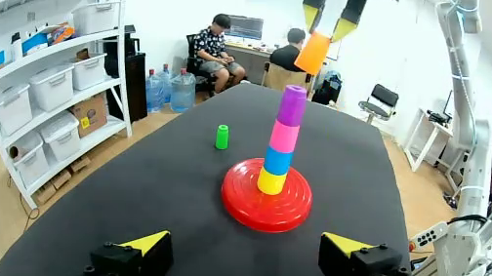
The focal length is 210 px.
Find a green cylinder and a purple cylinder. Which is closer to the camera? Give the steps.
Green cylinder: at (223, 129), depth ≈ 46.4 cm
Purple cylinder: at (295, 95), depth ≈ 26.7 cm
Comparison: 26.7 < 46.4
Answer: purple cylinder
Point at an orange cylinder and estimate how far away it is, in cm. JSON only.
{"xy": [311, 56], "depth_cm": 21.3}
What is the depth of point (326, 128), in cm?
69.2
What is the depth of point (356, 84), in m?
2.525
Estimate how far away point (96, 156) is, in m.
1.381
